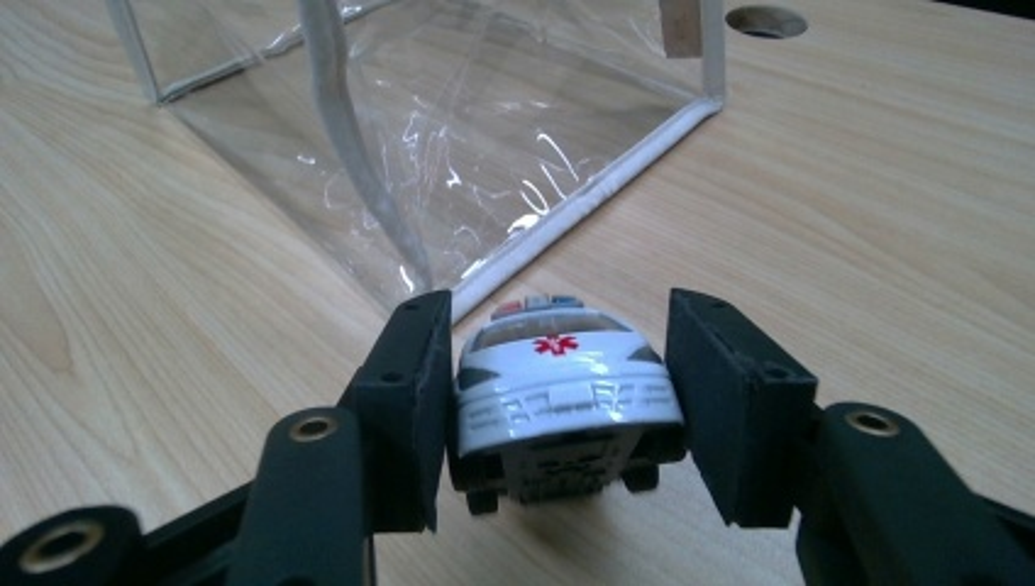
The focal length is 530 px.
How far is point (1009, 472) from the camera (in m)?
0.149
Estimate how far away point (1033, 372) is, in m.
0.168
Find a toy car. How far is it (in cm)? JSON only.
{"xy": [569, 416], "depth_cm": 8.1}
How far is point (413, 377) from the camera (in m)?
0.071
